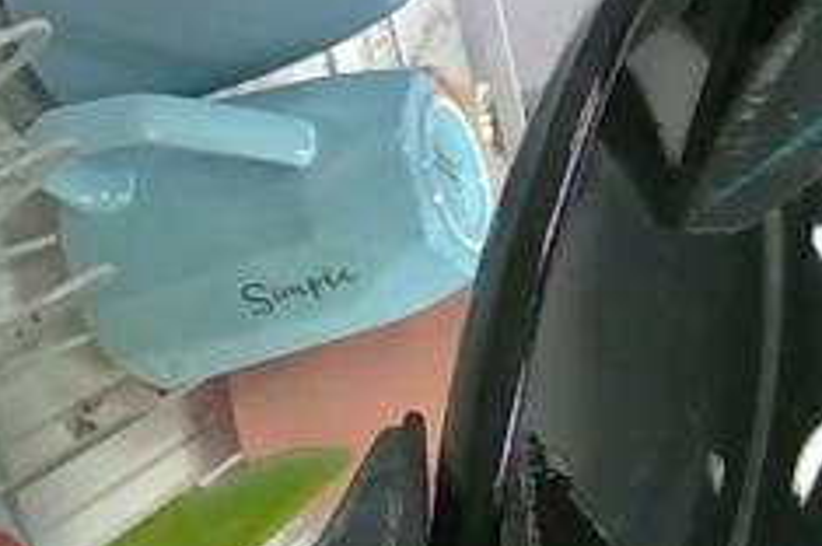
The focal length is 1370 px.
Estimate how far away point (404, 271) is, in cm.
38.0
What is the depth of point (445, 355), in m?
0.453
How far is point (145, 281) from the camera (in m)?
0.387
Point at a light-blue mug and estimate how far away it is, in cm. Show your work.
Pixel: (267, 225)
Edges: (69, 260), (480, 147)
Size in the image = √((480 - 69)² + (260 - 147)²) = 426 px
Real size ≈ 12.4 cm
Distance = focal length · real size / size in the image = 1370 · 12.4 / 426 = 39.9 cm
